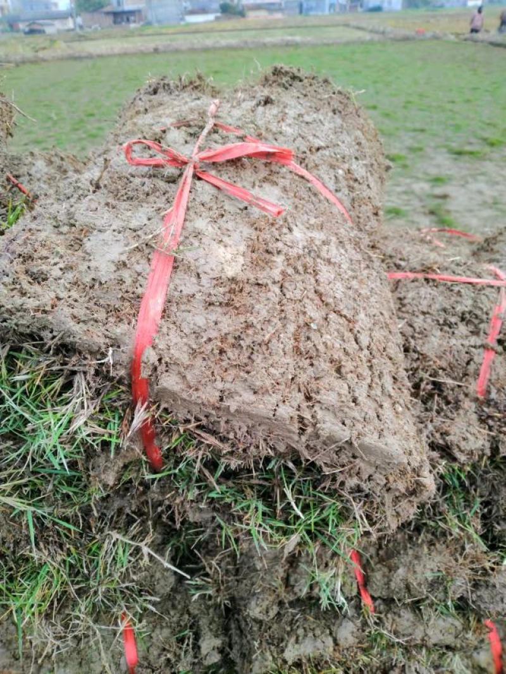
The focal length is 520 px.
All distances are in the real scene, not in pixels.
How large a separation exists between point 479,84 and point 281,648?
49.2 ft

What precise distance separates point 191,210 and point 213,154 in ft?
1.16

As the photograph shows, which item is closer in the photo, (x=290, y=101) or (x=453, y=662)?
(x=453, y=662)

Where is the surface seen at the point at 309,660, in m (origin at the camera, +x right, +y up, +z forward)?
(0.21, -1.19, 1.90)

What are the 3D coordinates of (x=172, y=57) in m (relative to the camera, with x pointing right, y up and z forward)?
(-3.50, 12.23, 22.67)

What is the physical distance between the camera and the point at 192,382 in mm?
1623

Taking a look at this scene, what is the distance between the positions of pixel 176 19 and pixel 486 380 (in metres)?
58.4

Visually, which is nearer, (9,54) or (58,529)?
(58,529)

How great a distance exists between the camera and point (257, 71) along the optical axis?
3711 millimetres

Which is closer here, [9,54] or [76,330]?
[76,330]

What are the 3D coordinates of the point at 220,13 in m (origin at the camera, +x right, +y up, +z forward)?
(-3.43, 34.10, 54.56)

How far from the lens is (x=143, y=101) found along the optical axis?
339cm

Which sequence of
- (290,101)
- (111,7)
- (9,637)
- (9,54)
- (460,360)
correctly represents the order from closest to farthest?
(9,637) → (460,360) → (290,101) → (9,54) → (111,7)

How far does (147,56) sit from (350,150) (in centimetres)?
2392

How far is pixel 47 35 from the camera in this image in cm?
3741

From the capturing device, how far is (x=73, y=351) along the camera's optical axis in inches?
65.6

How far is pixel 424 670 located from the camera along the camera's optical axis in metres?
2.00

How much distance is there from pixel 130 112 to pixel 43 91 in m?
13.5

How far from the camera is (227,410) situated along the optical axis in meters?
1.62

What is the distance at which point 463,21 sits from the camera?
3553cm

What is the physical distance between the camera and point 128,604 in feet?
6.23

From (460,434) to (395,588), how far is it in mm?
667

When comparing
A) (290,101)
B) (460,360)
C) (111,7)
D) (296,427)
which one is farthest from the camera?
(111,7)
